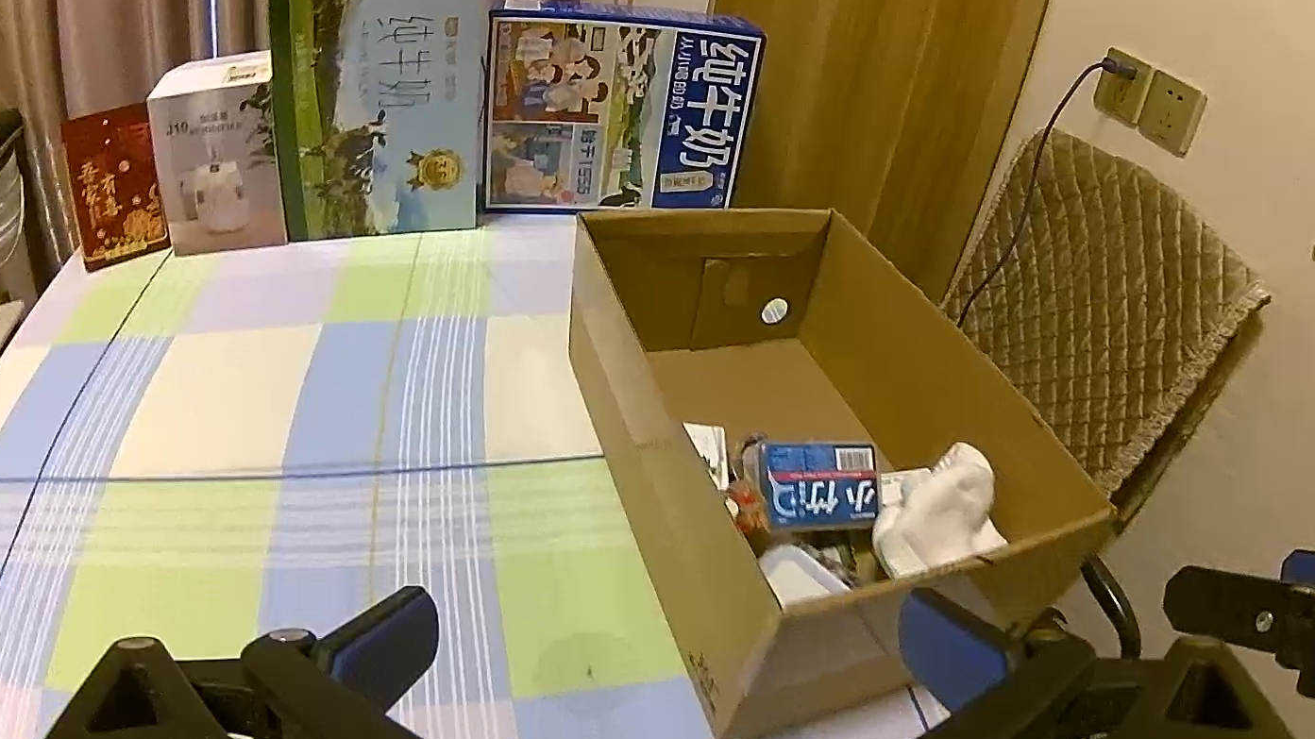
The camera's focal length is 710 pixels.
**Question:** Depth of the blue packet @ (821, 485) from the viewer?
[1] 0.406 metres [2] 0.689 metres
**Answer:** 1

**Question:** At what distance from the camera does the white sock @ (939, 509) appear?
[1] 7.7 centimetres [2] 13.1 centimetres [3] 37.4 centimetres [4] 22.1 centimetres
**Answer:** 3

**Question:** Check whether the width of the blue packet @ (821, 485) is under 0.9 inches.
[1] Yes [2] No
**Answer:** 2

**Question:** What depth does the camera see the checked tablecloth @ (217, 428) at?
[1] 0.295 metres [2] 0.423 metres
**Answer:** 2

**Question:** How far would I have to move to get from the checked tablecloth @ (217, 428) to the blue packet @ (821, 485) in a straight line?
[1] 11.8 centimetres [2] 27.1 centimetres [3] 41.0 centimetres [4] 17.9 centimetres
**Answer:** 3

